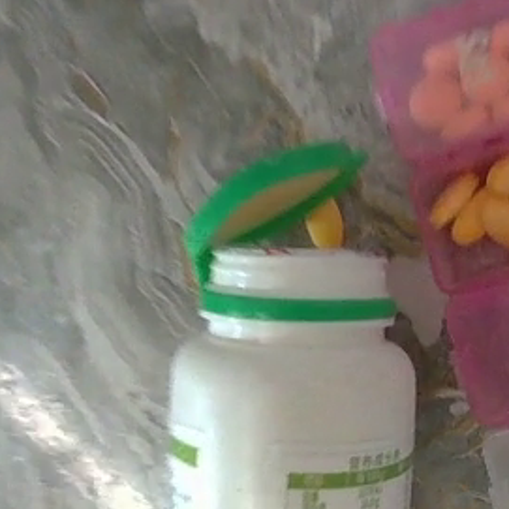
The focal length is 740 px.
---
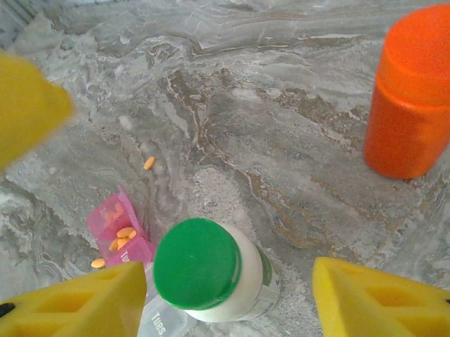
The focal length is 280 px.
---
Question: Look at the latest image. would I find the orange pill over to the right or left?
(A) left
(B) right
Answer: (A)

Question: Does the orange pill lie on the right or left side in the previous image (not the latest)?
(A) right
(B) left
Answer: (A)

